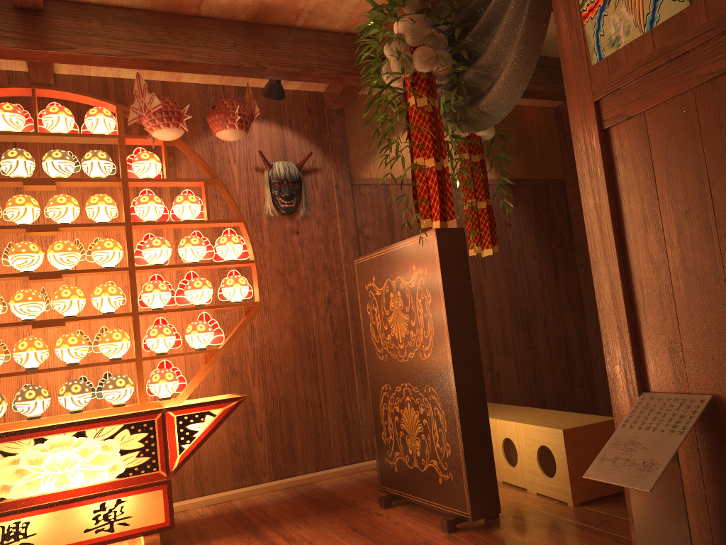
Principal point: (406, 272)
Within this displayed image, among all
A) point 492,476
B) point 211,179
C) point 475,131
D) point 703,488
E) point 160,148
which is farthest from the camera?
point 160,148

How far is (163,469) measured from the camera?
113 inches

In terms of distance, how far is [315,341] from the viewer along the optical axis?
159 inches

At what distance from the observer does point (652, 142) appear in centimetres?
188

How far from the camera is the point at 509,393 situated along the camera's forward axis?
4.64 m

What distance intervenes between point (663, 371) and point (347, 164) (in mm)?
2868

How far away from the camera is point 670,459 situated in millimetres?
1641

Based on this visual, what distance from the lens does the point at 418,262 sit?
108 inches

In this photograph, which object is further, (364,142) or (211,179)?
(364,142)

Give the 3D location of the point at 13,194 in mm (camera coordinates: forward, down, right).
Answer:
(3408, -422, -2141)

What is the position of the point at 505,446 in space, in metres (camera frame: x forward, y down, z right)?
(3.35, 0.93, 0.53)

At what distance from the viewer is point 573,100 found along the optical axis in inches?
83.8

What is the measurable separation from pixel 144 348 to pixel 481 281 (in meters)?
2.43

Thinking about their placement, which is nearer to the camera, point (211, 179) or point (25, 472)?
point (25, 472)

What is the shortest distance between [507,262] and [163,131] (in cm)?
272

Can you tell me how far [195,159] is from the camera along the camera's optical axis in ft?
10.8

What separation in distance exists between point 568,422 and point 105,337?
86.8 inches

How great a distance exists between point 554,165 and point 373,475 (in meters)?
2.86

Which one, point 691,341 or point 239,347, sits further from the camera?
point 239,347

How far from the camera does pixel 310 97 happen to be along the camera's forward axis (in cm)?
426

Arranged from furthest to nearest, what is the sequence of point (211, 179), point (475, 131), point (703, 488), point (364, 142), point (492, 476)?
point (364, 142) → point (211, 179) → point (475, 131) → point (492, 476) → point (703, 488)

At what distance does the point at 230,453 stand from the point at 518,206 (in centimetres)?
276

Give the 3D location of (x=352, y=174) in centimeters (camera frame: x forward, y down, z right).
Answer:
(431, -67, -37)
